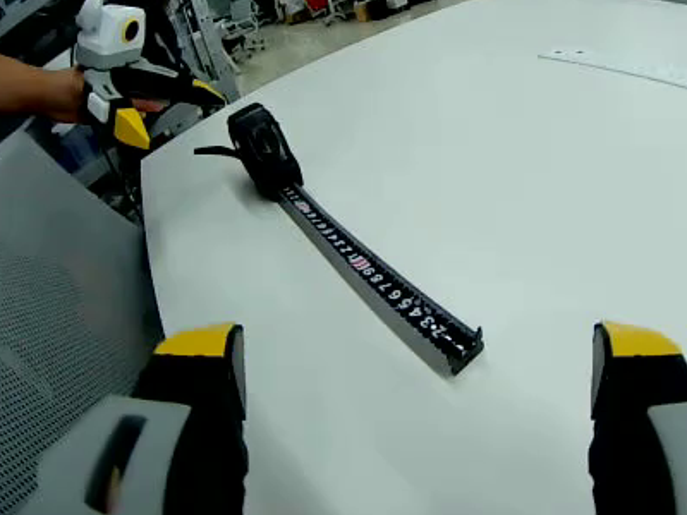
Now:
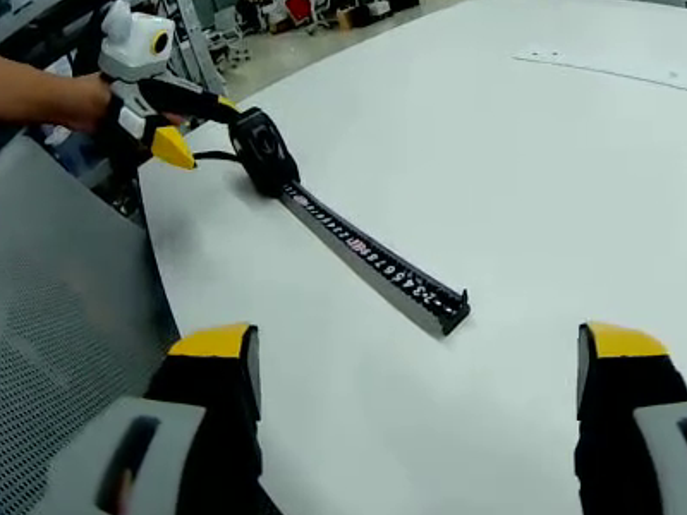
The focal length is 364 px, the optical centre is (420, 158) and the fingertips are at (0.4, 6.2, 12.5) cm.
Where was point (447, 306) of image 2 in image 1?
[458, 343]
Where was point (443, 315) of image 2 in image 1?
[453, 351]
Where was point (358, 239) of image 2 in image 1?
[361, 255]
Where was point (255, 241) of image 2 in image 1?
[252, 245]
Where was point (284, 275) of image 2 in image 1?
[279, 287]
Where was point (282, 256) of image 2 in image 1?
[280, 263]
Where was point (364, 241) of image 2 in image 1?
[368, 258]
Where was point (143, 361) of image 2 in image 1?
[131, 368]
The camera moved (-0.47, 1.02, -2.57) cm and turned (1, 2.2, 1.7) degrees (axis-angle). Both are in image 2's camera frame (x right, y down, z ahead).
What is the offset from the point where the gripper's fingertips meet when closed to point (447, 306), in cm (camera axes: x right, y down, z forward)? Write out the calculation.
Match in image 1: (458, 343)
Lens distortion: too large to triangulate
Depth by eye ~ 20.5 cm
Right of the camera ~ 1.6 cm
Down from the camera ~ 8.9 cm
From the fingertips = (right, down, depth) - fingertips = (1.6, 8.9, 20.5) - (0.4, 6.2, 12.5) = (1.2, 2.7, 8.0) cm
Between the fingers? no
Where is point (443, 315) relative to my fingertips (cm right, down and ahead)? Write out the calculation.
Match in image 1: (453, 351)
Lens distortion: too large to triangulate
Depth by eye ~ 20.1 cm
Right of the camera ~ 1.4 cm
Down from the camera ~ 9.3 cm
From the fingertips = (right, down, depth) - fingertips = (1.4, 9.3, 20.1) - (0.4, 6.2, 12.5) = (1.0, 3.1, 7.6) cm
Between the fingers? no
